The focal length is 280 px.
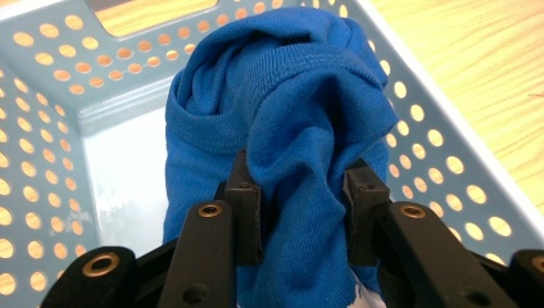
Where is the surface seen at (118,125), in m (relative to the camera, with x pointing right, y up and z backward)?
(-0.121, 0.023, -0.219)

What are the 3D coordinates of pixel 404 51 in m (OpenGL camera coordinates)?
(0.065, 0.050, -0.136)

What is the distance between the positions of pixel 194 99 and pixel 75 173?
13.8 centimetres

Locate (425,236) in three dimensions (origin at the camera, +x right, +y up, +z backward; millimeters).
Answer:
(34, -18, -61)

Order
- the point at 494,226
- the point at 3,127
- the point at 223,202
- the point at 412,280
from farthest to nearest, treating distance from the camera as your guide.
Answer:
the point at 3,127 → the point at 494,226 → the point at 223,202 → the point at 412,280

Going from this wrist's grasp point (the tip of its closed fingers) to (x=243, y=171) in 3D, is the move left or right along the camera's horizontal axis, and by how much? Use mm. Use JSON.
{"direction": "left", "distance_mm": 19}

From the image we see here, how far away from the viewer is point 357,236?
0.258ft

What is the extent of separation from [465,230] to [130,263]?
0.484ft

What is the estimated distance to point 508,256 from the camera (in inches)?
4.63

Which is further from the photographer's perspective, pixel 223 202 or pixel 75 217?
pixel 75 217

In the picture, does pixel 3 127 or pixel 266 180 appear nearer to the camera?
pixel 266 180

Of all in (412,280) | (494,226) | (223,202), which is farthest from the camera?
(494,226)

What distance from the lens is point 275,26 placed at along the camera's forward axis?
0.273ft

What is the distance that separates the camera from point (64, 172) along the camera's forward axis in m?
0.179

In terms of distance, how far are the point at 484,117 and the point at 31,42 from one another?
12.53 inches

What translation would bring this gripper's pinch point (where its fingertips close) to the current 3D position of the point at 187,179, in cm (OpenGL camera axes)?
(-4.5, -0.3, -0.2)

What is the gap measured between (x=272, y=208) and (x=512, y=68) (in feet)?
0.863

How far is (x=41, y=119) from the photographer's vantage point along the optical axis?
0.179 m

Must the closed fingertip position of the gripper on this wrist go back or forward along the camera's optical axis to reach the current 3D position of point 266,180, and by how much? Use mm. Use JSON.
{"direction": "back", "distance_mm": 34}

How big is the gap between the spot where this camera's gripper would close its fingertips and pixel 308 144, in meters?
0.039

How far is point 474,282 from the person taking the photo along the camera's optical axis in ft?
0.161

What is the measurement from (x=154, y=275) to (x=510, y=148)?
0.815ft

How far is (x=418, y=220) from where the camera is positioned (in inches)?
2.66

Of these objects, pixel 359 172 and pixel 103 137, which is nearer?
pixel 359 172

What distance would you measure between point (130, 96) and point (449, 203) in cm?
23.5

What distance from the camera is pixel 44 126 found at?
179 millimetres

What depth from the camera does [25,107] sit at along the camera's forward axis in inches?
6.66
